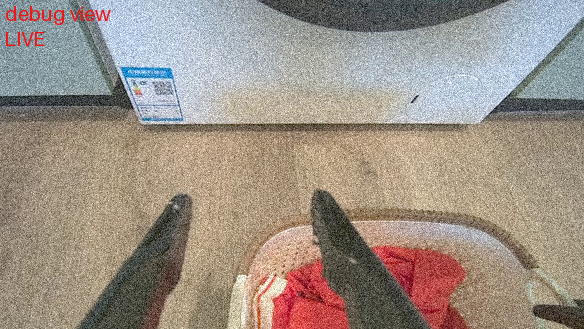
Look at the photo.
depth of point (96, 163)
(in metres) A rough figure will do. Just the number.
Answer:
0.46
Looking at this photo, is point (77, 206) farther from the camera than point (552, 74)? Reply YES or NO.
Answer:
NO
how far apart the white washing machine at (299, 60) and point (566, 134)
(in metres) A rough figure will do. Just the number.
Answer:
0.60
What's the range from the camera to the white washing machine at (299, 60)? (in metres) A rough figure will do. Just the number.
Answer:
0.39
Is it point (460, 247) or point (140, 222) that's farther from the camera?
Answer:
point (140, 222)
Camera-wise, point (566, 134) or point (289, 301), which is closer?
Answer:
point (289, 301)
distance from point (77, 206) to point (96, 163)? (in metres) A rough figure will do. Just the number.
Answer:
0.07
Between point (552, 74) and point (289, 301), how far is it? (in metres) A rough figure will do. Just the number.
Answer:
0.53
